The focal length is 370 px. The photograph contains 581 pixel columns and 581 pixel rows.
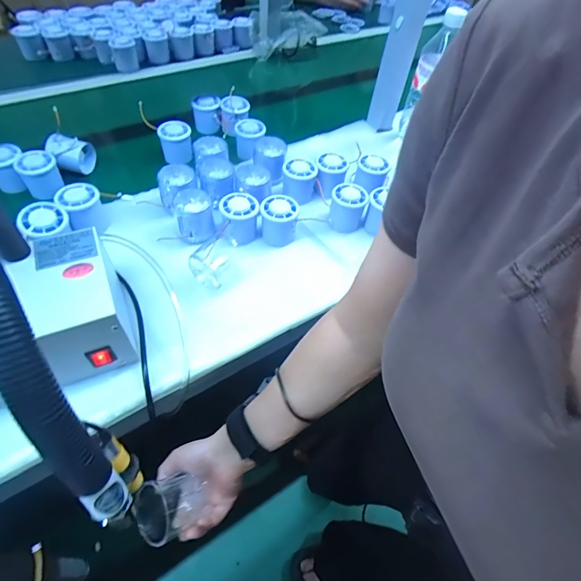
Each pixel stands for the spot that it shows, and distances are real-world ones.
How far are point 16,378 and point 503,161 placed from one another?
0.943ft

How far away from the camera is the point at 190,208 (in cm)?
52.1

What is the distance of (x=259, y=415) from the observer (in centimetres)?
37.9

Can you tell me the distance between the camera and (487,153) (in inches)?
6.32

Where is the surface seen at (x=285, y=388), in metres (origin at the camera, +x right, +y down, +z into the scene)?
(-0.005, 0.097, 0.370)

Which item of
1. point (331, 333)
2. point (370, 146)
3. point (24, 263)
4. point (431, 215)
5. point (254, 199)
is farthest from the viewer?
point (370, 146)

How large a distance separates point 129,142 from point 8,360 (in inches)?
24.78

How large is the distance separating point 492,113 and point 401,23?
641 millimetres

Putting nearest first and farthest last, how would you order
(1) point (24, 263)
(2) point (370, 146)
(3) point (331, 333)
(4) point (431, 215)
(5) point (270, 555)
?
(4) point (431, 215) < (3) point (331, 333) < (1) point (24, 263) < (2) point (370, 146) < (5) point (270, 555)

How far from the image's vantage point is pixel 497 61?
0.489 ft

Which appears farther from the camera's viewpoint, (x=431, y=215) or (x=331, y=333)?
(x=331, y=333)

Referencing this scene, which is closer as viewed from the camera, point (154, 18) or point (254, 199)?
point (254, 199)

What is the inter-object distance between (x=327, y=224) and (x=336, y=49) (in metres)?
0.800

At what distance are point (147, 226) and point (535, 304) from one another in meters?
0.540

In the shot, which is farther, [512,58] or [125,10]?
[125,10]

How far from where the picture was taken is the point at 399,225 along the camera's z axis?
236 mm

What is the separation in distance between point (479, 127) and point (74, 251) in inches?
15.40

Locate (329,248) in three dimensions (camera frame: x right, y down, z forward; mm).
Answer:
(63, -68, 606)

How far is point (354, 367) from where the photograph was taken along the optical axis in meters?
0.338

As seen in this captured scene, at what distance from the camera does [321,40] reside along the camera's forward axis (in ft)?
3.508

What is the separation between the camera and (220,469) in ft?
1.295

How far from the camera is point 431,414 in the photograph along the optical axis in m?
0.180

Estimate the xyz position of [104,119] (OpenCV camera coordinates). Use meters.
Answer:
(-0.482, -0.442, 0.963)
